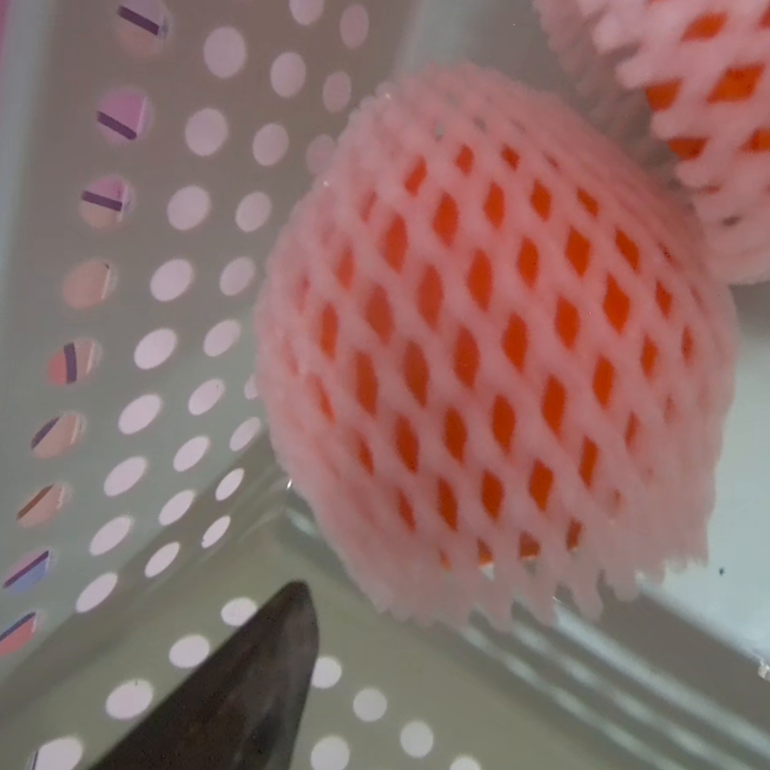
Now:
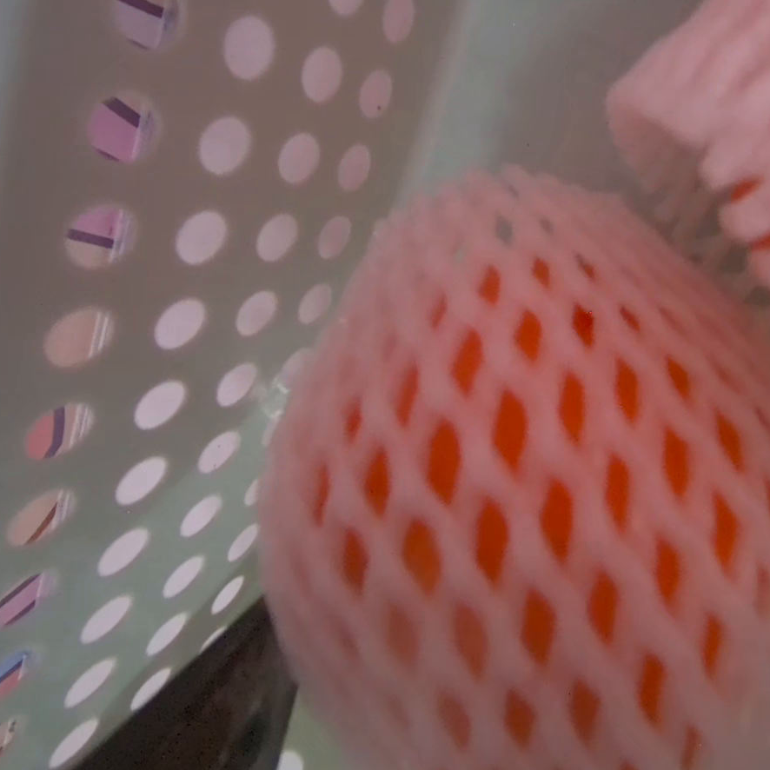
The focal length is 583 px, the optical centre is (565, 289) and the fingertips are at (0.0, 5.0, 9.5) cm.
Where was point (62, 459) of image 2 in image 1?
[92, 311]
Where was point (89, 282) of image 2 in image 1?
[116, 154]
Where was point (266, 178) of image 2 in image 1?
[260, 88]
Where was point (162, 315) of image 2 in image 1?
[173, 196]
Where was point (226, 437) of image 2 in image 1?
[228, 325]
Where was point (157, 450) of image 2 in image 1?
[169, 323]
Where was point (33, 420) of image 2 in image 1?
[70, 269]
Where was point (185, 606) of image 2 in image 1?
[192, 483]
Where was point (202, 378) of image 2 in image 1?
[208, 263]
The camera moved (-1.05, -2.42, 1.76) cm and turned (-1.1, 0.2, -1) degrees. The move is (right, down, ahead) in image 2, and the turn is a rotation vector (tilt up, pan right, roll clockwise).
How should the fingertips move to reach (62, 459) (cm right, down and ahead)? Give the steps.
Match in image 1: (92, 311)
Lens distortion: small
Without the rotation = (92, 311) rotated by (1.1, -0.2, 1) degrees = (89, 292)
Parallax in y = 292 - 459 = -167 px
Pixels from centre = 292 - 289 = 3 px
Depth = (focal length * move down - pixels from centre * move ahead) / parallax = (583 * (-2.42) - 3 * 1.76) / (-167) = (-1410.86 - 5.28) / (-167) = -1416.14 / (-167) = 8.5 cm
Right of the camera ~ -7.4 cm
Down from the camera ~ 2.3 cm
Offset = (right, down, depth) - fingertips = (-7.4, 2.3, 8.5) - (0.0, 5.0, 9.5) = (-7.4, -2.7, -1.0) cm
Between the fingers? no
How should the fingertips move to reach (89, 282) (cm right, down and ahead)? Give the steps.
Match in image 1: (116, 154)
Lens distortion: small
Without the rotation = (116, 154) rotated by (1.1, -0.2, 1) degrees = (113, 134)
Parallax in y = 134 - 282 = -148 px
Pixels from centre = 134 - 289 = -155 px
Depth = (focal length * move down - pixels from centre * move ahead) / parallax = (583 * (-2.42) - (-155) * 1.76) / (-148) = (-1410.86 - (-272.8)) / (-148) = -1138.06 / (-148) = 7.7 cm
Right of the camera = (x - centre x) * depth / focal length = (89 - 565) * 7.7 / 583 = -6.3 cm
Down from the camera = (y - centre y) * depth / focal length = (282 - 289) * 7.7 / 583 = -0.1 cm
Offset = (right, down, depth) - fingertips = (-6.3, -0.1, 7.7) - (0.0, 5.0, 9.5) = (-6.3, -5.1, -1.8) cm
Between the fingers? no
